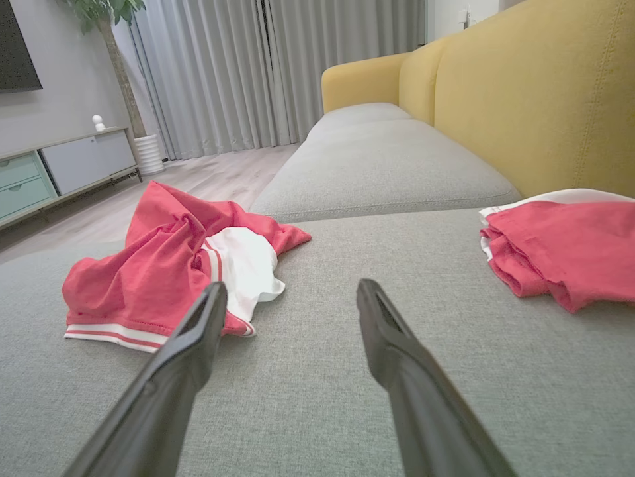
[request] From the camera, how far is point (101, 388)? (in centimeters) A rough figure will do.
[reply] 22 centimeters.
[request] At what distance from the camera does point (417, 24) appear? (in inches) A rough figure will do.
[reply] 128 inches.
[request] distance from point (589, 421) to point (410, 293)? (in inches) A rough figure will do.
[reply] 5 inches.
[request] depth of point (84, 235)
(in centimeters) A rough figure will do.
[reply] 177 centimeters.
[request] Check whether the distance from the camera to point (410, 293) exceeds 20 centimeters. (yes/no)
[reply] Yes.
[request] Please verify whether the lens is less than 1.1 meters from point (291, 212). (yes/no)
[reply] Yes.
